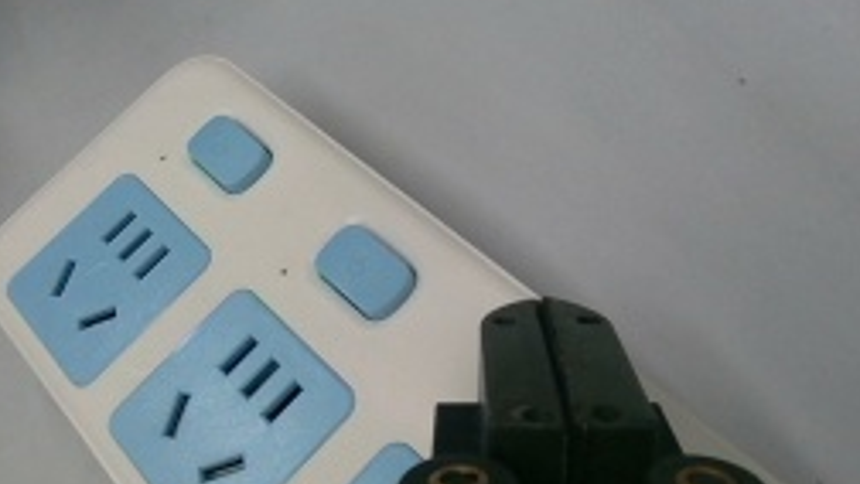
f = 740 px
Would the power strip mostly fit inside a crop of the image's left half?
yes
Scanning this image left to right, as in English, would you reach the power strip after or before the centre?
before
